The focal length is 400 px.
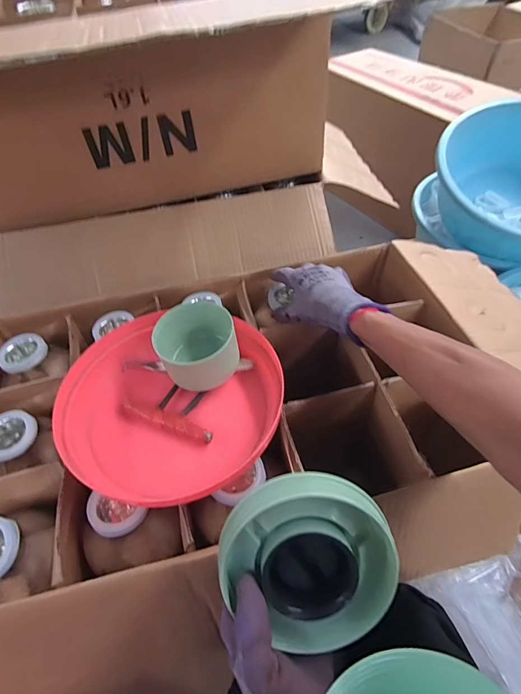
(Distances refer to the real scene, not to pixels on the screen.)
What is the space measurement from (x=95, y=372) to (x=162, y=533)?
18.9cm

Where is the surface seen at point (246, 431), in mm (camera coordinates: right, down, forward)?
(-15, 89, 415)

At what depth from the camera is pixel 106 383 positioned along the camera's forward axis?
0.456 meters

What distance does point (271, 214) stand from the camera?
2.226 ft

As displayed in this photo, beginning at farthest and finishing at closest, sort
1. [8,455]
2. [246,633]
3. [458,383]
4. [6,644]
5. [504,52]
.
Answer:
[504,52], [8,455], [6,644], [458,383], [246,633]

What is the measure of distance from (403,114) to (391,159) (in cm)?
14.3

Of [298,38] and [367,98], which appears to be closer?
[298,38]

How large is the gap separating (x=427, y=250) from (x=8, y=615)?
66.3 centimetres

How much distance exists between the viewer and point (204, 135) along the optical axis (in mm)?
616

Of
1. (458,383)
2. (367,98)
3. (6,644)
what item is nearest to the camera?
(458,383)

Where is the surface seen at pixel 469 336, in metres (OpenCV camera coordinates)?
(0.251, -0.012, 0.474)

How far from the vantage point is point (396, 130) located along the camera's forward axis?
50.58 inches

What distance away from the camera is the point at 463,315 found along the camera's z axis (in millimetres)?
500

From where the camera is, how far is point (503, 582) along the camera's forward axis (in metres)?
0.516

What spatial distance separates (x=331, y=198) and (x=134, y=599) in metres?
1.351

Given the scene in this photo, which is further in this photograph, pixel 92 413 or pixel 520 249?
pixel 520 249

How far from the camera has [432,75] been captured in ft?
4.064

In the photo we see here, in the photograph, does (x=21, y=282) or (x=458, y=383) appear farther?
(x=21, y=282)

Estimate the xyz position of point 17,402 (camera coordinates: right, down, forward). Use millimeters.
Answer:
(-298, 68, 484)

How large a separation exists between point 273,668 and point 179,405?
25.7 centimetres

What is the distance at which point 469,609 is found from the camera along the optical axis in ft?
1.578

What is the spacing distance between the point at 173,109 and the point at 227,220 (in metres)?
0.176

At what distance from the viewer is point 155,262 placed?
65.6 centimetres
